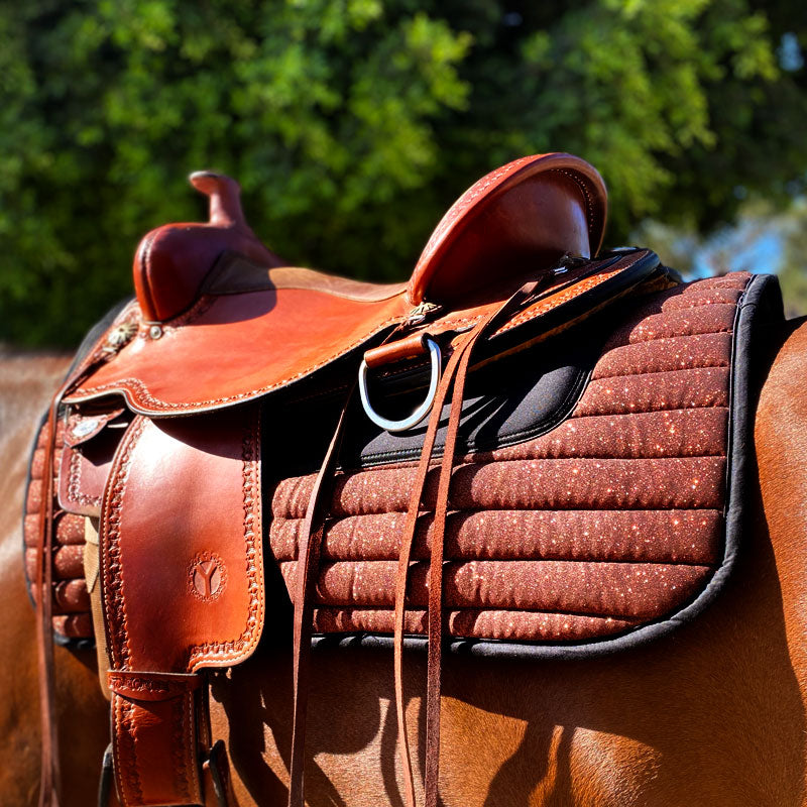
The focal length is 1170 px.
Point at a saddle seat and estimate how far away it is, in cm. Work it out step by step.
Position in the image: (323, 316)
Edge pixels: (69, 396), (601, 207)
Apparent span = √((601 - 69)² + (396 - 207)²) = 565 px
True span ≈ 54.6 cm
Distance from the camera = focal length · true span / apparent span = 1170 · 54.6 / 565 = 113.1 cm
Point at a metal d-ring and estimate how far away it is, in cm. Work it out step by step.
Position in the image: (420, 409)
Edge pixels: (372, 421), (441, 363)
Apparent span = √((441 - 372)² + (421 - 363)²) = 90 px
True span ≈ 7.4 cm
Distance from the camera = focal length · true span / apparent span = 1170 · 7.4 / 90 = 96.2 cm
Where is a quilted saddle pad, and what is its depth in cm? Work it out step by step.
Position in the image: (551, 486)
Edge pixels: (289, 587), (753, 397)
Apparent span = √((753 - 289)² + (587 - 397)²) = 501 px
True span ≈ 39.8 cm
Distance from the camera = focal length · true span / apparent span = 1170 · 39.8 / 501 = 92.9 cm
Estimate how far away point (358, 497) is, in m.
1.001
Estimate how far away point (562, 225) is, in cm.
108.7
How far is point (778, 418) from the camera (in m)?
0.895
